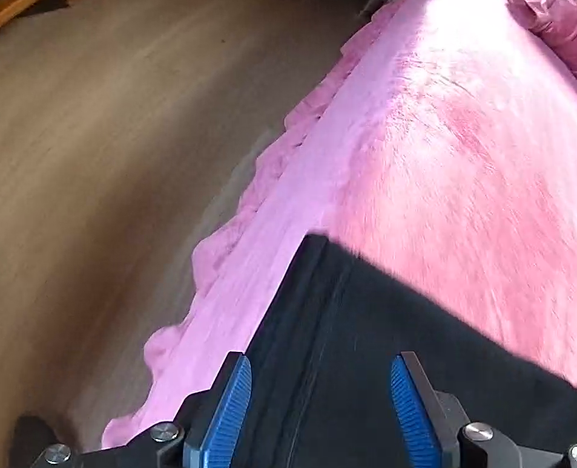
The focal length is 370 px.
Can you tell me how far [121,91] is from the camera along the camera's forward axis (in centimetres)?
69.9

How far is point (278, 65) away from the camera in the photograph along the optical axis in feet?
2.96

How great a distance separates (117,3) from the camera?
77.6 cm

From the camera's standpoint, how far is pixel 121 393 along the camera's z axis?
0.52 metres

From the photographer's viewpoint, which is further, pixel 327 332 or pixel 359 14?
pixel 359 14

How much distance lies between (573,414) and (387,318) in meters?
0.20

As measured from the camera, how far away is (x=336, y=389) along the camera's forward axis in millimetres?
156

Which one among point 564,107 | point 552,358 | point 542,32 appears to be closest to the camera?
point 552,358

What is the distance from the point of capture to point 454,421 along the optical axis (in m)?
0.08

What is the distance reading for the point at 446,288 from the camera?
0.22m

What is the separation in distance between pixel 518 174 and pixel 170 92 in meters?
0.70

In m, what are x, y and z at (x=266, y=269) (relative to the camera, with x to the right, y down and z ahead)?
(-0.014, 0.022, 0.226)

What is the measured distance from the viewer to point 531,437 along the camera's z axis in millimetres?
182

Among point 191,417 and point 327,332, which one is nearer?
point 191,417

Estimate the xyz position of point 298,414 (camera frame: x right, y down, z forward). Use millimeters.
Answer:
(3, 77, 145)

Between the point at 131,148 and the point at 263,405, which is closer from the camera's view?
the point at 263,405

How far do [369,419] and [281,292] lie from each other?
0.07m

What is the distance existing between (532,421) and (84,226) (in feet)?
2.21

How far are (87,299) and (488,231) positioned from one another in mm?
580

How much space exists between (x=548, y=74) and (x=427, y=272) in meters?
0.54

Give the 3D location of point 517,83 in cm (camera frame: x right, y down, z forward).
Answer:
(28.7, -20.1, 38.3)

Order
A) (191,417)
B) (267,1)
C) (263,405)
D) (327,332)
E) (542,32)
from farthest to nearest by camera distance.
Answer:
1. (267,1)
2. (542,32)
3. (327,332)
4. (263,405)
5. (191,417)

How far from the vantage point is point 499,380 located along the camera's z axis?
0.19 metres
